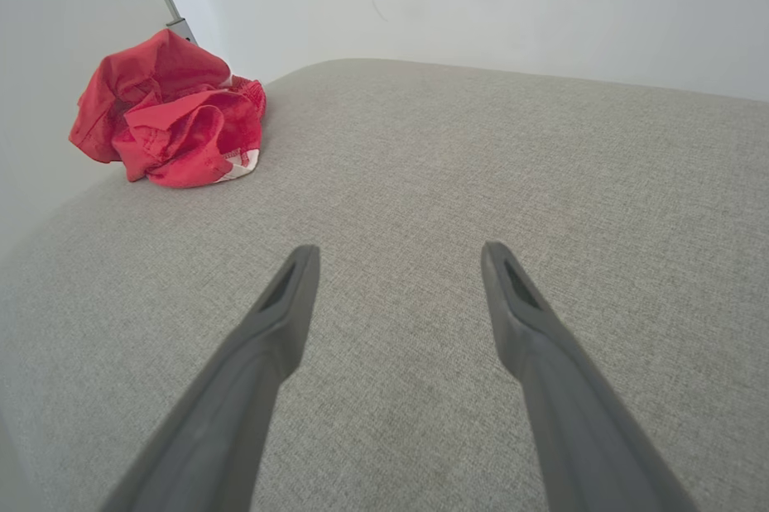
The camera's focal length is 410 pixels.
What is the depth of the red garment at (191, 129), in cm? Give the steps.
Real span ~ 15.1 cm
Edge pixels: (93, 74), (255, 165)
Apparent span = sqrt((255 - 93)**2 + (165 - 74)**2) = 186 px
Depth = focal length * real span / apparent span = 410 * 15.1 / 186 = 33.3 cm
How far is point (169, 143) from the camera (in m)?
0.32
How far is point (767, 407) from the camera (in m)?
0.13
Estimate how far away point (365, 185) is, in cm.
27.1
